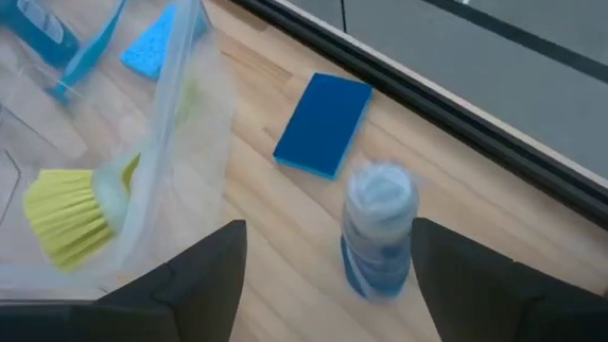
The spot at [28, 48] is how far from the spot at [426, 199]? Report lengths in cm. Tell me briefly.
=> The distance separating the spot at [426, 199] and the spot at [28, 48] is roughly 55 cm.
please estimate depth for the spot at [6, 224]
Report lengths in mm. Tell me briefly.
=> In this image, the depth of the spot at [6, 224] is roughly 356 mm.
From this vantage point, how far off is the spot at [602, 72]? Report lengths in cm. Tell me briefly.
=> Relative to the camera, the spot at [602, 72] sits at a depth of 124 cm.
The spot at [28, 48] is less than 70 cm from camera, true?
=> yes
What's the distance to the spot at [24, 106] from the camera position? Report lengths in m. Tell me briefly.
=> Along the camera's viewing axis, the spot at [24, 106] is 0.42 m out.
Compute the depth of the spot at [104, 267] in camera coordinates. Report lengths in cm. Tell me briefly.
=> The spot at [104, 267] has a depth from the camera of 16 cm.
